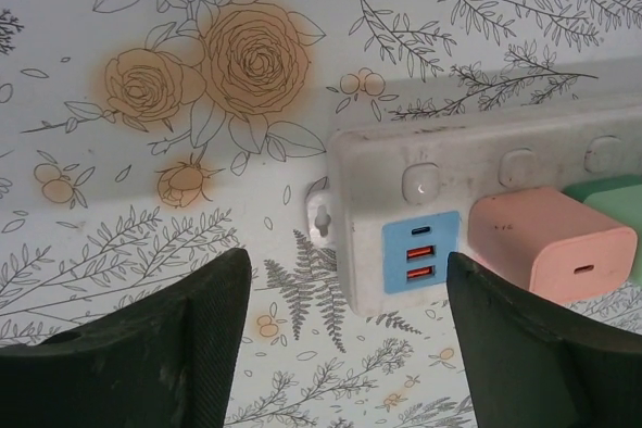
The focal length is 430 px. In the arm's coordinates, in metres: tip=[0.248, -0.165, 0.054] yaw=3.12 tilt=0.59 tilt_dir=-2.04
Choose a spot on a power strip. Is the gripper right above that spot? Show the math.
Power strip: at (489, 139)
Where the gripper would land: (323, 220)
Offset right in the picture ≈ 0.061 m
Offset up in the picture ≈ 0.036 m
Picture right, in the arm's axes = (cos(yaw), sin(yaw)) = (cos(3.12), sin(3.12)) = (-1.000, 0.022)
Picture up, in the arm's axes = (-sin(yaw), cos(yaw)) = (-0.022, -1.000)
Move = offset right * picture right + offset up * picture up = 0.061 * (-1.000, 0.022) + 0.036 * (-0.022, -1.000) = (-0.062, -0.035) m
Target = tip + move = (0.248, -0.165) + (-0.062, -0.035) = (0.186, -0.200) m
Distance to move = sqrt((-0.062)^2 + (-0.035)^2) = 0.071 m
Lined up (within 0.02 m)? 0.071 >= 0.02, so no
